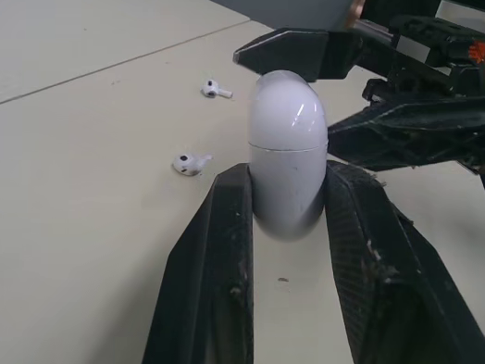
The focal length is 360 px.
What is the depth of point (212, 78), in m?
0.408
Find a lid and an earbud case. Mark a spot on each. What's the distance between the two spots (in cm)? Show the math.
Lid: pixel (285, 106), depth ≈ 8.5 cm
Earbud case: pixel (285, 165), depth ≈ 8.3 cm
Offset in the image plane ≈ 1.3 cm
Depth offset = 8.5 - 8.3 = 0.2 cm
Straight-line distance = √(offset in the image plane² + depth offset²) = √(1.3² + 0.2²) = 1.3 cm
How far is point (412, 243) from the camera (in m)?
0.065
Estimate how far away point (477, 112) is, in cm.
14.5
